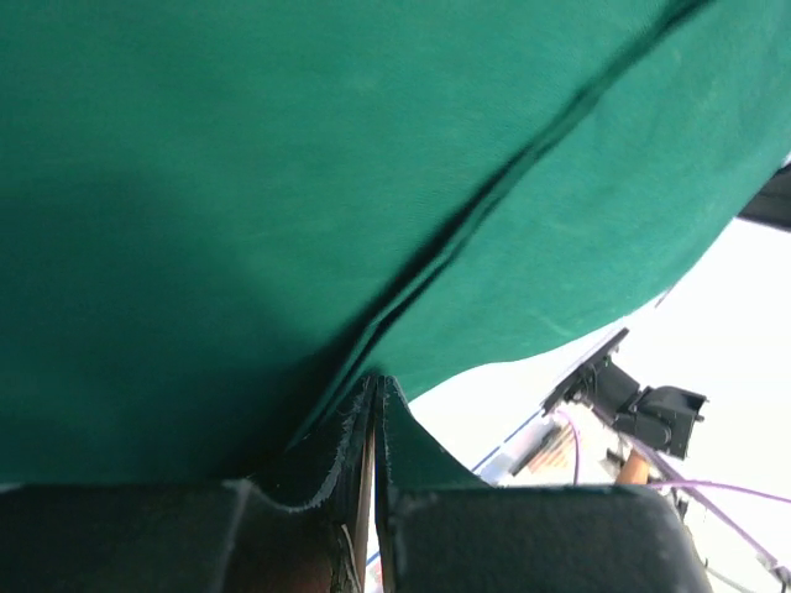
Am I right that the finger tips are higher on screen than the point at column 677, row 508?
Yes.
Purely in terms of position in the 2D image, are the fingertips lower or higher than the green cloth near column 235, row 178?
Lower.
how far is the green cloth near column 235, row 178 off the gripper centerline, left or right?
Left 0.017 meters.
